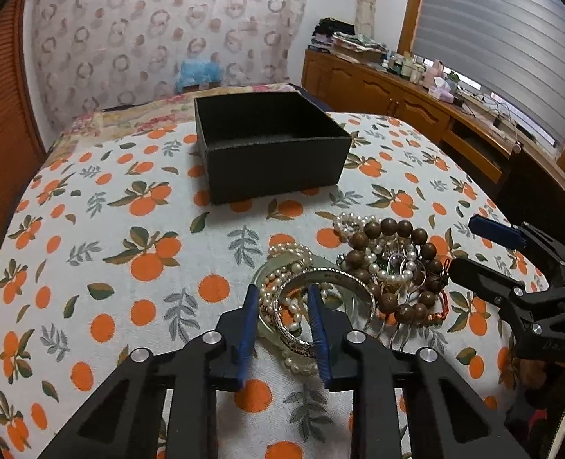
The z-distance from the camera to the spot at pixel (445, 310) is 0.151 meters.
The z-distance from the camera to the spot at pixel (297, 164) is 0.198 meters.
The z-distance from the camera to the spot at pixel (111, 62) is 1.147 meters.
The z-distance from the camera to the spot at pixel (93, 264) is 0.147 meters.
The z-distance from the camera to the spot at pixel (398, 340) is 0.139 meters.
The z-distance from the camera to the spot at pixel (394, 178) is 0.267 meters.
